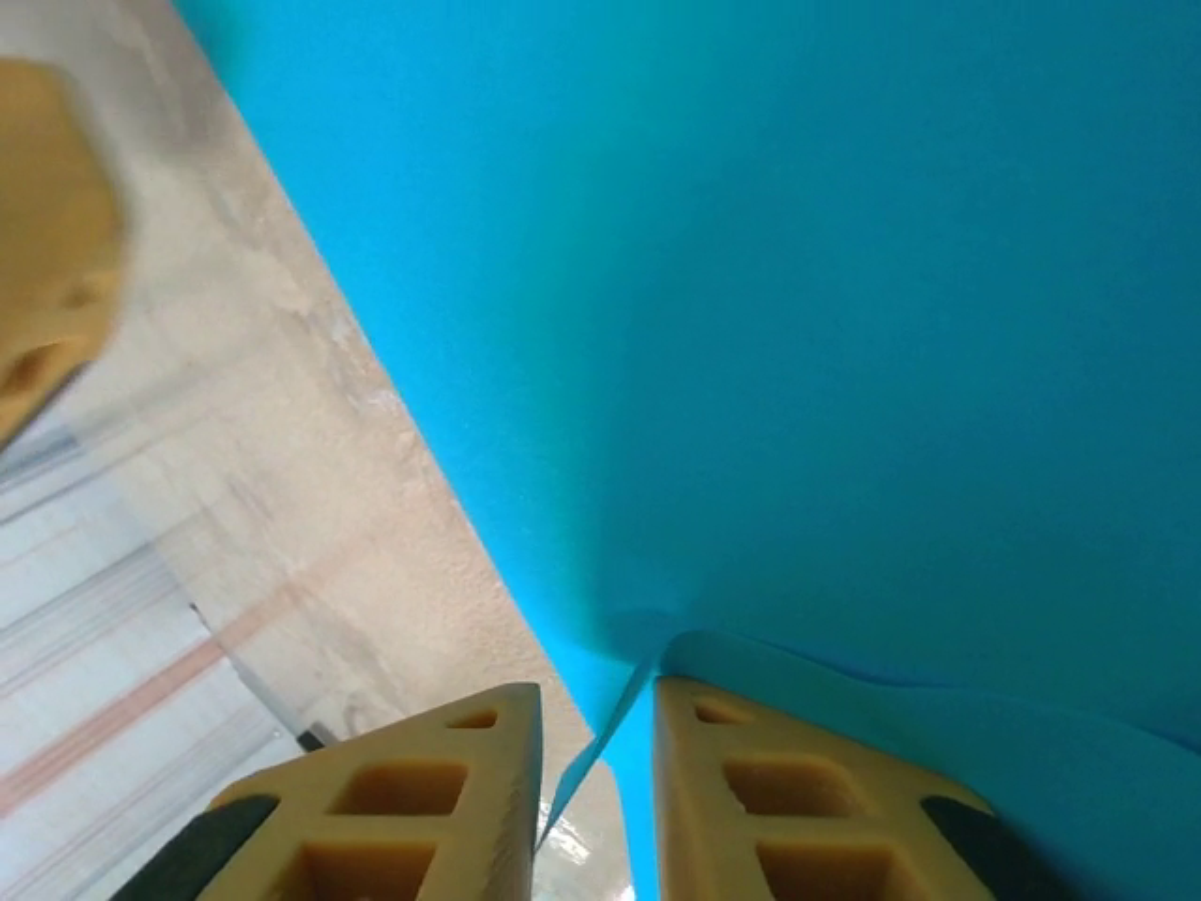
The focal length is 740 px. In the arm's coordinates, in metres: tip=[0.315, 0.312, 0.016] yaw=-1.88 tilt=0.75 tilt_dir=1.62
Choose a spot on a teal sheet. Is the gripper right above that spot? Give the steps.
Teal sheet: at (781, 318)
Going straight down, the gripper lands at: (616, 697)
Error right in the picture ≈ 0.014 m
Error up in the picture ≈ 0.061 m
Picture right, in the arm's axes = (cos(yaw), sin(yaw)) = (cos(-1.88), sin(-1.88)) = (-0.304, -0.953)
Picture up, in the arm's axes = (-sin(yaw), cos(yaw)) = (0.953, -0.304)
Move = error right · picture right + error up · picture up = 0.014 · (-0.304, -0.953) + 0.061 · (0.953, -0.304) = (0.054, -0.032) m
Goal = tip + move = (0.315, 0.312) + (0.054, -0.032) = (0.369, 0.280) m
Distance to move = √(0.054² + (-0.032)²) = 0.063 m
Lined up (within 0.02 m)? 0.063 ≥ 0.02, so no
